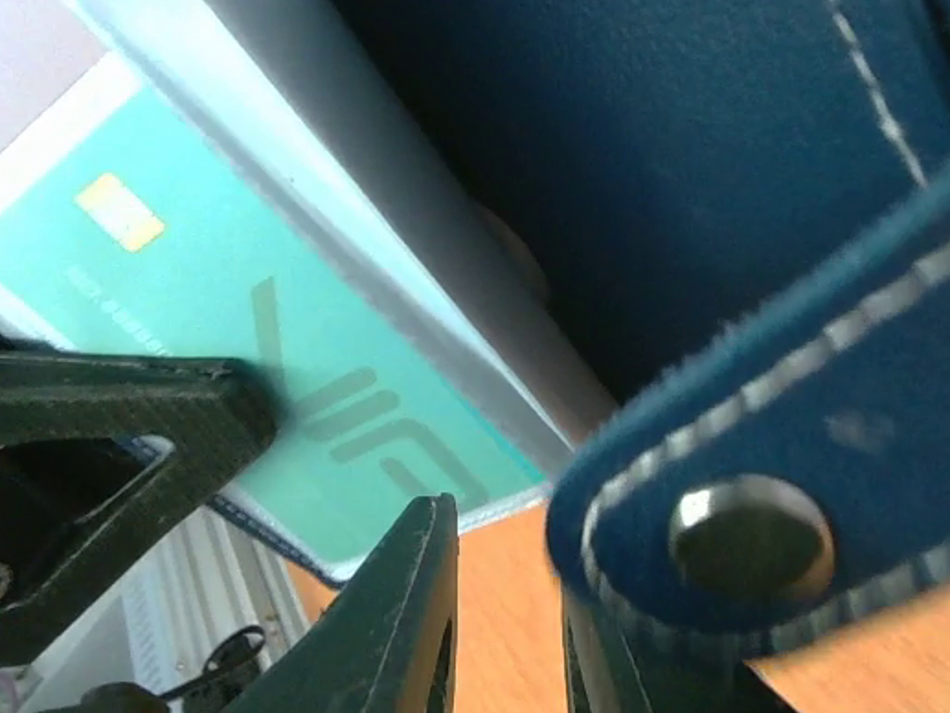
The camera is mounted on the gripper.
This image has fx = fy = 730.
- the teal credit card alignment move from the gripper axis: Left by 5.2 centimetres and up by 3.2 centimetres.
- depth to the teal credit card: 10.1 centimetres.
